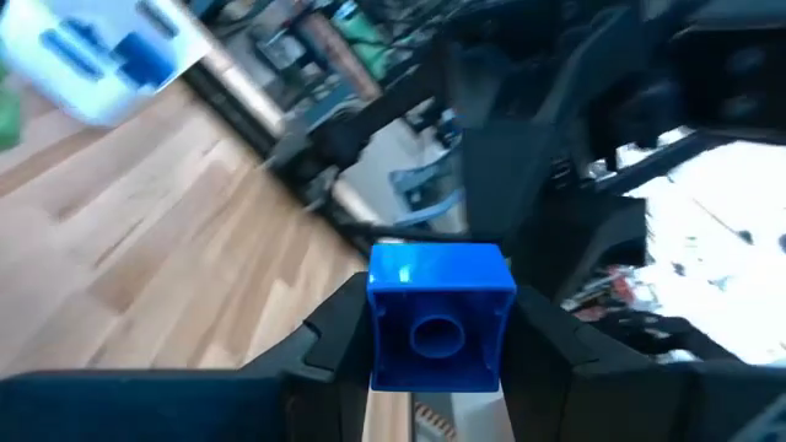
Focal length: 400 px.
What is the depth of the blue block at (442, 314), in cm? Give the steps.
True size ≈ 3.6 cm
Opposite edges: (442, 243), (442, 391)
Size in the image = 391 − 243 = 148 px
Depth = focal length × true size / size in the image = 400 × 3.6 / 148 = 9.7 cm
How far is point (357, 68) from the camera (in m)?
1.639
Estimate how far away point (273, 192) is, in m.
0.666
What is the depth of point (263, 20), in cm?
264.6
